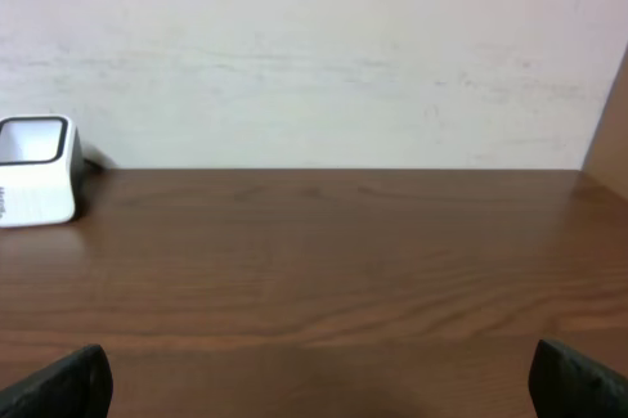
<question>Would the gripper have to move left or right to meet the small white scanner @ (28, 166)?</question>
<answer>Easy: left.</answer>
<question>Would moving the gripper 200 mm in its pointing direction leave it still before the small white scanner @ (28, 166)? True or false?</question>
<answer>true</answer>
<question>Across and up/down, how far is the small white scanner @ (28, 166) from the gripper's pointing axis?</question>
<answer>You'd move 291 mm left and 45 mm down.</answer>
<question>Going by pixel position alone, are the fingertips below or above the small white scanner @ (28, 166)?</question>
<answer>In the picture, the fingertips are below the small white scanner @ (28, 166).</answer>
